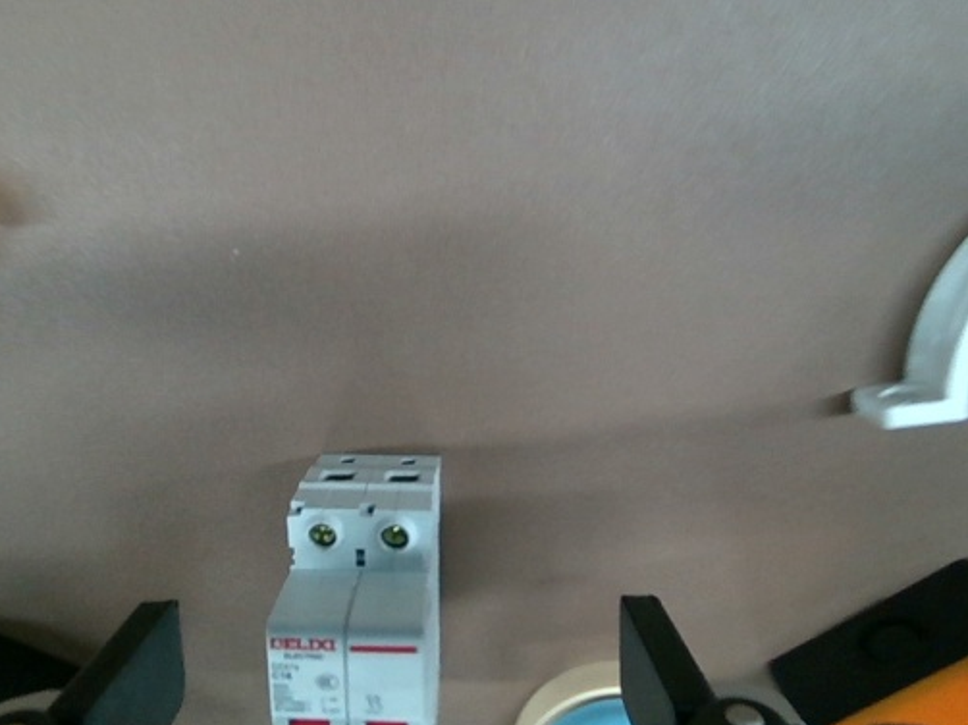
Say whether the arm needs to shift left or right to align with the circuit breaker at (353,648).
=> left
